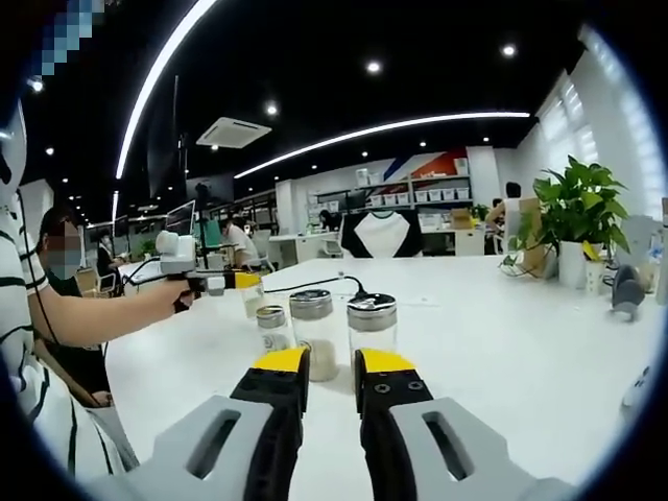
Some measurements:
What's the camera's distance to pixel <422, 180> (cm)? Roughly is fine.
~459cm.
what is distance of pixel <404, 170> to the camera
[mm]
~4980mm.
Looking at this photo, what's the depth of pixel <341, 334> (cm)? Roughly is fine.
~39cm.
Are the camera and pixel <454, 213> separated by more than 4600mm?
No.
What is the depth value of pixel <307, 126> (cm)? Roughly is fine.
~366cm.
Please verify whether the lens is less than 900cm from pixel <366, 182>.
Yes.
